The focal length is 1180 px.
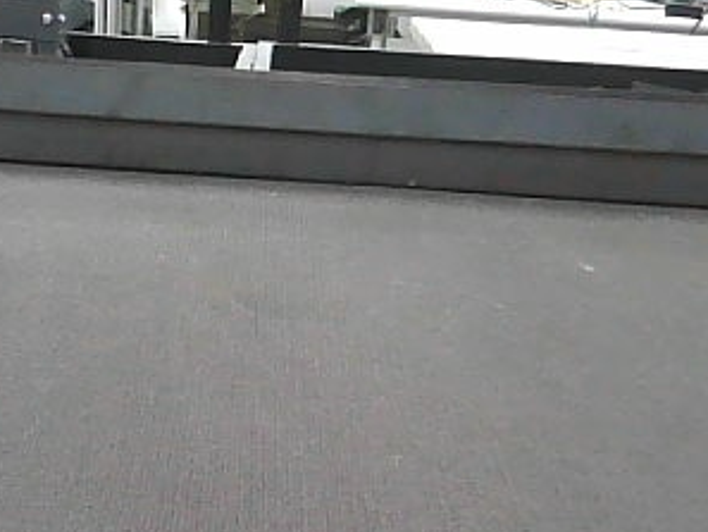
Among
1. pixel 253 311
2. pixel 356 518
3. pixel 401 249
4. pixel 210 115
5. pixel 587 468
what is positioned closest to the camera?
pixel 356 518

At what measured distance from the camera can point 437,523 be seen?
443mm

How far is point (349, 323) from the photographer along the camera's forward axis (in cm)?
63.5

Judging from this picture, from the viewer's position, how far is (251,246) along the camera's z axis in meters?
0.74

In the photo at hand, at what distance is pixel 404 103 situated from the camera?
0.89m

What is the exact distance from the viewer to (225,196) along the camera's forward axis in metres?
0.85

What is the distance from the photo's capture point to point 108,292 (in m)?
0.64

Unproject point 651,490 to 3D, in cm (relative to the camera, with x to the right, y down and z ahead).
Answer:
(11.6, 8.9, 48.5)

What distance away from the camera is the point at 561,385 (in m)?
0.58

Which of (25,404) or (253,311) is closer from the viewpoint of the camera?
(25,404)

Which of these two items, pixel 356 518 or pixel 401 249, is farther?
pixel 401 249

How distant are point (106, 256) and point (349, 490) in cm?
30.0

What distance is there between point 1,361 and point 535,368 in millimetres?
260

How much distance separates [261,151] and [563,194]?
229 mm

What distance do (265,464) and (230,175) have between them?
46.3 cm

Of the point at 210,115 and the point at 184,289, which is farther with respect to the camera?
the point at 210,115

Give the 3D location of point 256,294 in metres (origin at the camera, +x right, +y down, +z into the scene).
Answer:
(-0.054, 0.016, 0.662)

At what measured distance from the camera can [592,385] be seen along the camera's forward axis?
0.58m

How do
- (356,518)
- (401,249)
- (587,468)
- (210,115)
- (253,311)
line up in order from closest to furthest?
(356,518) < (587,468) < (253,311) < (401,249) < (210,115)

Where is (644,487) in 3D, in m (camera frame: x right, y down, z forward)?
(0.114, 0.088, 0.487)

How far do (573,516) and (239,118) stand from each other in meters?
0.51

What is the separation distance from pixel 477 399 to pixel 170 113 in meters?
0.42

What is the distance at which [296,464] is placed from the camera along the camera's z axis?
1.563 feet
